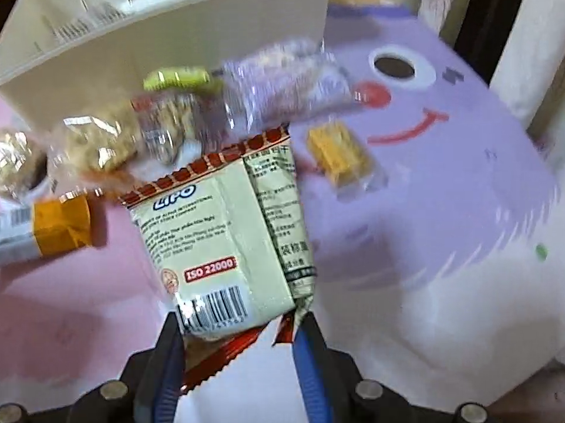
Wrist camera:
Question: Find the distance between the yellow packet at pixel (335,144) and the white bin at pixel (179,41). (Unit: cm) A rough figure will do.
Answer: ~15 cm

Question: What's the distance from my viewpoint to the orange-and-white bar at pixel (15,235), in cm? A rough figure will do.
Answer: ~22 cm

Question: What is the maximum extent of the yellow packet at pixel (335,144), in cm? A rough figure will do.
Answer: ~5 cm

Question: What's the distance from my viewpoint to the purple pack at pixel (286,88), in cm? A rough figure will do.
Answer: ~25 cm

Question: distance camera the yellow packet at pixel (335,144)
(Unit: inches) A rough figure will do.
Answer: ~9 in

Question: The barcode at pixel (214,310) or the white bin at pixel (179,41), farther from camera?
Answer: The white bin

